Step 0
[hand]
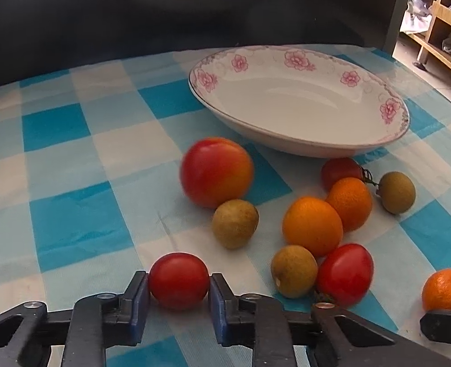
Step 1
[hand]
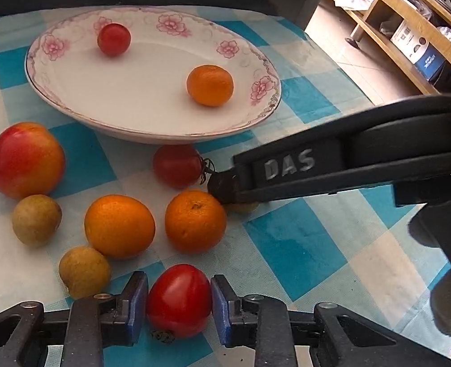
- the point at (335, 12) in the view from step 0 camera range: 386 millimetres
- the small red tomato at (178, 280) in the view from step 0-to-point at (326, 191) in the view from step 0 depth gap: 92 millimetres
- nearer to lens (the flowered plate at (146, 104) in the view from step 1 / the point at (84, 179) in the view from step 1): the point at (84, 179) in the view from step 1
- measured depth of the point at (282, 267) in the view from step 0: 163 millimetres
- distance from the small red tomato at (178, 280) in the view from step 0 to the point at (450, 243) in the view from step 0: 197 millimetres
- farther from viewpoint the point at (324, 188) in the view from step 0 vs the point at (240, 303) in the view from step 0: the point at (324, 188) in the view from step 0
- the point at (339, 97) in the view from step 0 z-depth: 302 millimetres
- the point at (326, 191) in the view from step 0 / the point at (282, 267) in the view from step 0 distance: 86 millimetres
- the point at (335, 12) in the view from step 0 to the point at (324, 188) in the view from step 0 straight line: 288 millimetres
